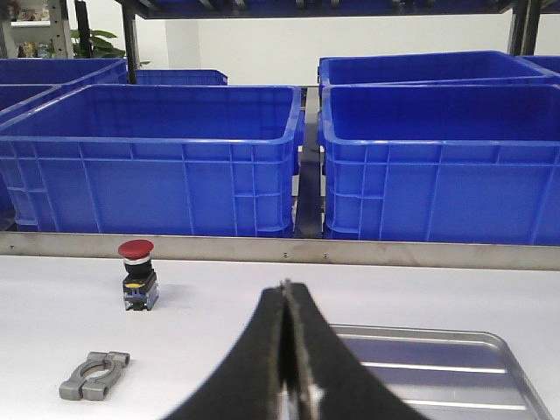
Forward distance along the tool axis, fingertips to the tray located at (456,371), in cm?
Close to 22.2 centimeters.
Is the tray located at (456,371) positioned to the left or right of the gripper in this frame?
Confirmed: right.
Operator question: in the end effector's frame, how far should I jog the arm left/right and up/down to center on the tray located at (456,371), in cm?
It's 15.9 centimeters right and 21.6 centimeters down.
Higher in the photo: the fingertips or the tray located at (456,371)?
In the photo, the fingertips appear higher than the tray located at (456,371).
